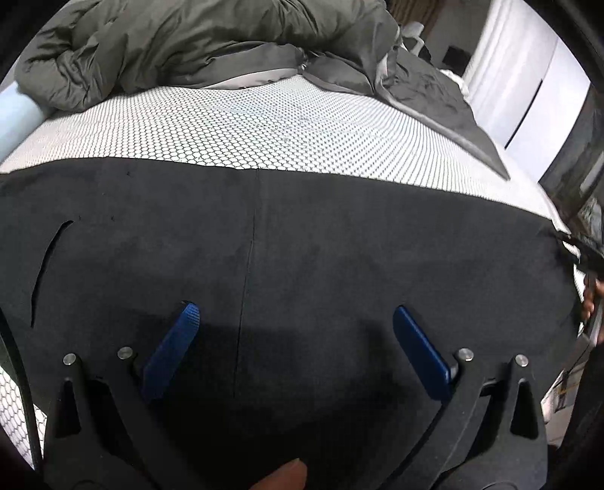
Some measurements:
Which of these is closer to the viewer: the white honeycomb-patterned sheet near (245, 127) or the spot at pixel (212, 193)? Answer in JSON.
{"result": "spot at pixel (212, 193)"}
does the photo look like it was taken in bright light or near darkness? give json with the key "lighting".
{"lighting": "bright"}
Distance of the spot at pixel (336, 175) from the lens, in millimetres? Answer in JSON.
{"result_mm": 238}
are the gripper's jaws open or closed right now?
they're open
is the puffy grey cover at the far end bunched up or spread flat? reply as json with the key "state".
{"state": "bunched up"}
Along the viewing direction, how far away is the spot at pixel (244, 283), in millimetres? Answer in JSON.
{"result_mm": 143}
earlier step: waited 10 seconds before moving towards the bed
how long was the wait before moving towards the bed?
10 seconds
